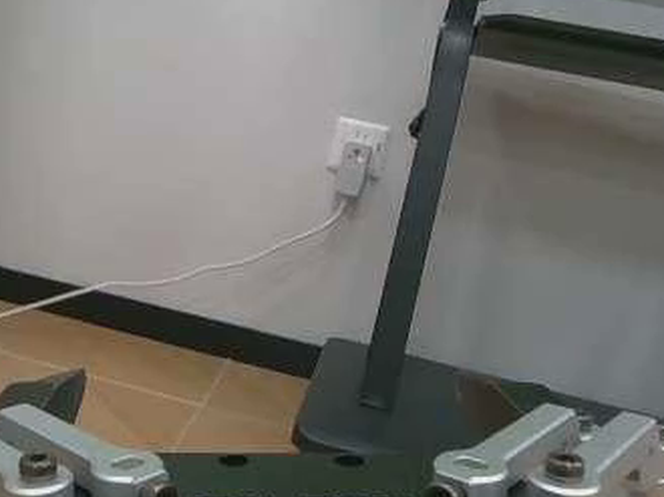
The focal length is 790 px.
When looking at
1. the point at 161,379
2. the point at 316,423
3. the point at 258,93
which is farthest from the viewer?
the point at 258,93

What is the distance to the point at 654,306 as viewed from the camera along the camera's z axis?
4.252 ft

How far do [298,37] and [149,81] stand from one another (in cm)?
25.8

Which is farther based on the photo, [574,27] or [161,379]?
[161,379]

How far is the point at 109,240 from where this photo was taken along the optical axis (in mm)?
1318

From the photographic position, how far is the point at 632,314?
129.9cm

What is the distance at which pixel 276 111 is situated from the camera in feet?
4.185

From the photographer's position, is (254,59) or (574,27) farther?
(254,59)

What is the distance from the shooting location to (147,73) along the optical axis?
4.185 ft

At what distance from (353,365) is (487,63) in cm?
51.4

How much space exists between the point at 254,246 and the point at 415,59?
1.306 feet

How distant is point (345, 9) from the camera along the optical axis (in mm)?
1247

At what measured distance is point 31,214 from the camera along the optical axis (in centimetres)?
131.9

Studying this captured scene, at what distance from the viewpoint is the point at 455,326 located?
1314mm

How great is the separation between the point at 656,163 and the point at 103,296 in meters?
0.915

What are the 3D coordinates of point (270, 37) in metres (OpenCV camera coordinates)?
(-0.100, -0.343, 1.259)

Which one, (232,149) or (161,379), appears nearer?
(161,379)

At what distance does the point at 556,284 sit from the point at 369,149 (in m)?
0.365

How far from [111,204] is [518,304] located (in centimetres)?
68.9

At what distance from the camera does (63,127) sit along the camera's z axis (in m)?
1.295

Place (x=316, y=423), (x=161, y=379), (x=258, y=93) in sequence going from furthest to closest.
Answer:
(x=258, y=93) > (x=161, y=379) > (x=316, y=423)

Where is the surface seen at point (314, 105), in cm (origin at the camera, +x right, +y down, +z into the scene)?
(-2.9, -23.1, 127.1)

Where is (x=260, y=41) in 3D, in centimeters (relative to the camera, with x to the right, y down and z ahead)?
(-11.7, -33.7, 126.0)
